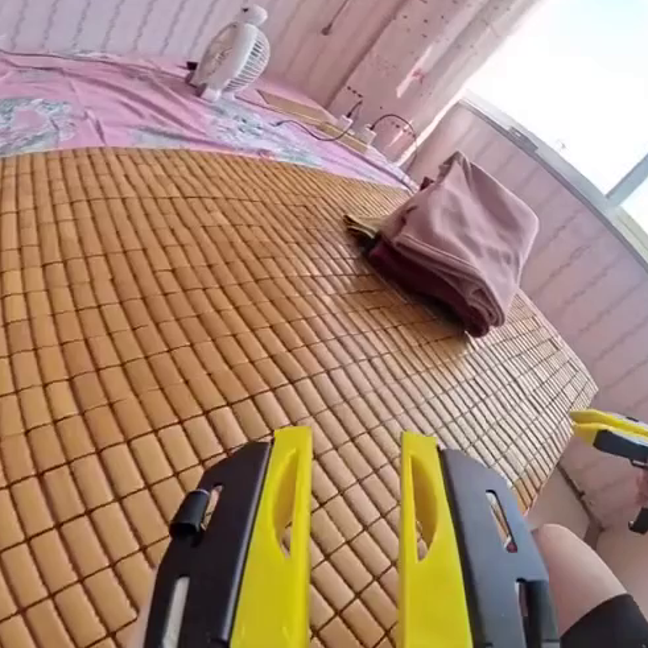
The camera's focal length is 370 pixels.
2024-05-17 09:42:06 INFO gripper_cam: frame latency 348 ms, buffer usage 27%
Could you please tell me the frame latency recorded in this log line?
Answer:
The recorded frame latency is 348 ms.
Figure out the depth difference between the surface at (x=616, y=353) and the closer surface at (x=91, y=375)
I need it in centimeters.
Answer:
96.4 centimetres
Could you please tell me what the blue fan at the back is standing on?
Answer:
The fan is actually white rather than blue, and it is standing on the pink patterned fabric.
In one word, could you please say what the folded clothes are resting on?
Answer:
Mat
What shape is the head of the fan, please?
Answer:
Round
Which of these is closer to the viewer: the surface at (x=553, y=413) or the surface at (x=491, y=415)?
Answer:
the surface at (x=491, y=415)
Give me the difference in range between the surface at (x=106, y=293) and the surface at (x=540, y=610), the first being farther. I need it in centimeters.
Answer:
30.8 centimetres
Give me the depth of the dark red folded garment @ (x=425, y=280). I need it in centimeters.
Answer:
60.6 centimetres
